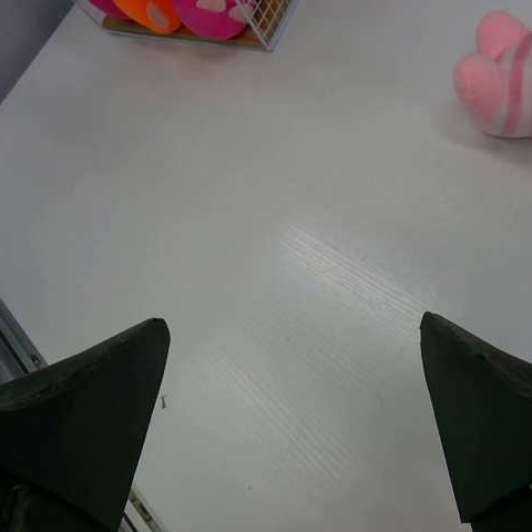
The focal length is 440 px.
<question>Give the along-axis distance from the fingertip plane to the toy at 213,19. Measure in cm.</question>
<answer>About 40.6 centimetres</answer>
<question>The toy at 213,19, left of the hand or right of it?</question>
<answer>Left</answer>
